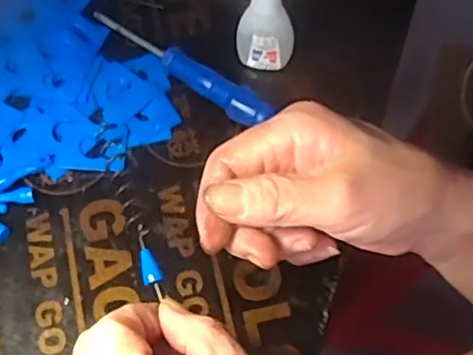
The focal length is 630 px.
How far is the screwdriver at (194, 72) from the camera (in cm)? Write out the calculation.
Edge pixels: (96, 11), (259, 124)
True size across the view ≈ 12.9 cm
Apparent size = sqrt((259 - 96)^2 + (124 - 11)^2) = 198 px
Distance from the camera = focal length * true size / apparent size = 630 * 12.9 / 198 = 41.0 cm
